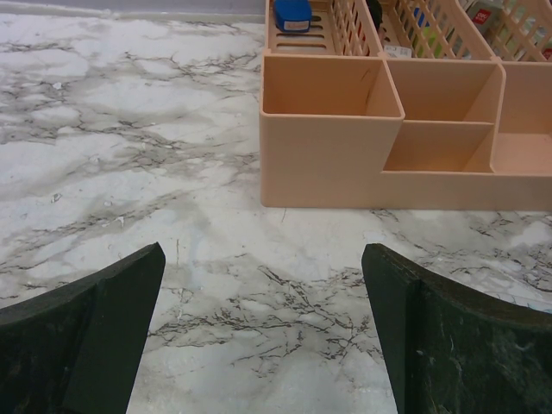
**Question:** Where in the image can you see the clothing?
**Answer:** The camera can't see the clothing from here.

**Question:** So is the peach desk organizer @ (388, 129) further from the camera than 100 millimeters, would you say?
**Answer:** yes

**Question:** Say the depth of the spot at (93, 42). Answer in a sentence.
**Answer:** I'd say 391 millimeters.

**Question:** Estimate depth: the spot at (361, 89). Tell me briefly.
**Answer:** Approximately 244 millimeters.

